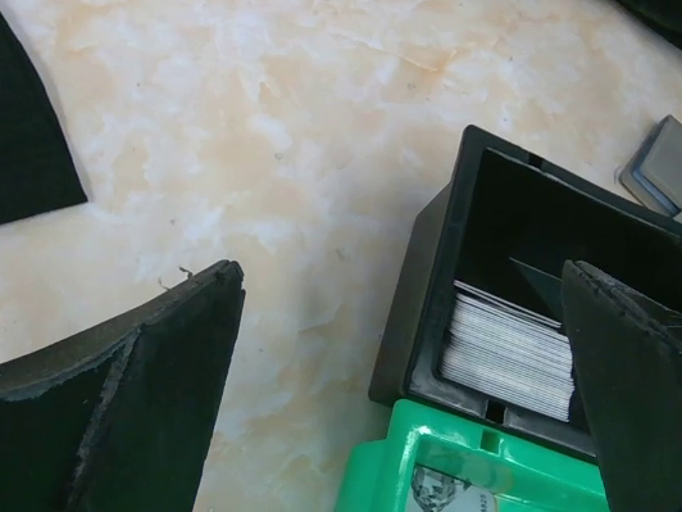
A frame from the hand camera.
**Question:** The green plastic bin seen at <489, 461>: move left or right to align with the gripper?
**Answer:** Left

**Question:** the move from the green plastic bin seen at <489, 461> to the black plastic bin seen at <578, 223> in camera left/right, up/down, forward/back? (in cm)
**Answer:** 5.8 cm to the right, 8.0 cm up, 8.2 cm forward

